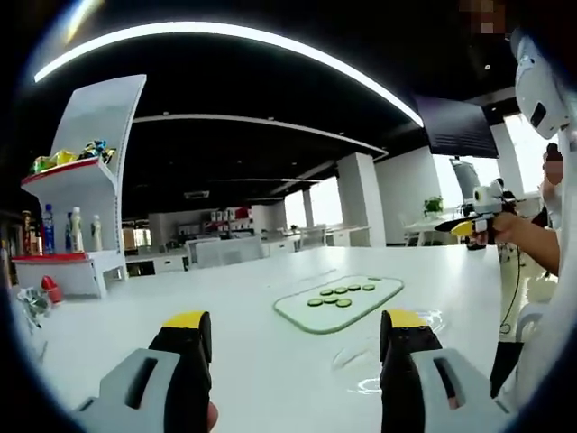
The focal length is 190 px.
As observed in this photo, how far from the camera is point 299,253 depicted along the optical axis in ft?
4.12

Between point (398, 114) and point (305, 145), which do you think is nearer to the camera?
point (398, 114)

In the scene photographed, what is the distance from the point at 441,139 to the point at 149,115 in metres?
3.27

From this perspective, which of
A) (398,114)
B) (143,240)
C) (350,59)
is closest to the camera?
(350,59)

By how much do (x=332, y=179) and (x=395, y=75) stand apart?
3.83 meters

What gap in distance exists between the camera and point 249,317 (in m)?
0.35

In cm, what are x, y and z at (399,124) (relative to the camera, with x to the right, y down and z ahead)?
(226.6, -203.8, 327.6)

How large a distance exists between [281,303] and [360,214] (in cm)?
433.8

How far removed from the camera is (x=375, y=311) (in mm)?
302

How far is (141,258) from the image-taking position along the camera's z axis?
1.92m

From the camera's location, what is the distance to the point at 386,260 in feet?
2.24

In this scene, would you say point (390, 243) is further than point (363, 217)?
Yes

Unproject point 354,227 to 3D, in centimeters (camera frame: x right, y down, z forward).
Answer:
(126.0, 16.4, 384.9)

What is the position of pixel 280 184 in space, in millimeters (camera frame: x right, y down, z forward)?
(-412, -1080, 5759)

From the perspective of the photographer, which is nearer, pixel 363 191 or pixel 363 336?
pixel 363 336

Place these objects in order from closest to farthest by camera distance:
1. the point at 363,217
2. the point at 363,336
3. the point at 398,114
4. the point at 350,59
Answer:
the point at 363,336 → the point at 350,59 → the point at 398,114 → the point at 363,217

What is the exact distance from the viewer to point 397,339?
0.211 ft

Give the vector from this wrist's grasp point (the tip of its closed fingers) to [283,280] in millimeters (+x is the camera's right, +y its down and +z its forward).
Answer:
(-34, 156, 508)

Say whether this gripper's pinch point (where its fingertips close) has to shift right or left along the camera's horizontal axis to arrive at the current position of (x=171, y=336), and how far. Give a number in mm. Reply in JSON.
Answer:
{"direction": "left", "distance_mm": 54}

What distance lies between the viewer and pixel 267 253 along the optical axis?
103.12 inches

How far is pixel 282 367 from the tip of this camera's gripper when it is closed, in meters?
0.15

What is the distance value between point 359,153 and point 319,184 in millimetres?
1705

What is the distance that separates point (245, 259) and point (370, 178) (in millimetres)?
4215

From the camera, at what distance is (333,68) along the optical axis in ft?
5.12

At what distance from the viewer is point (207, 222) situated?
575.0cm

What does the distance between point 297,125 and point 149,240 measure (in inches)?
218.29

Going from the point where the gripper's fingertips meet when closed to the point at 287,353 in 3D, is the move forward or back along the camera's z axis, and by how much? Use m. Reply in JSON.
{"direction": "forward", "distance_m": 0.097}
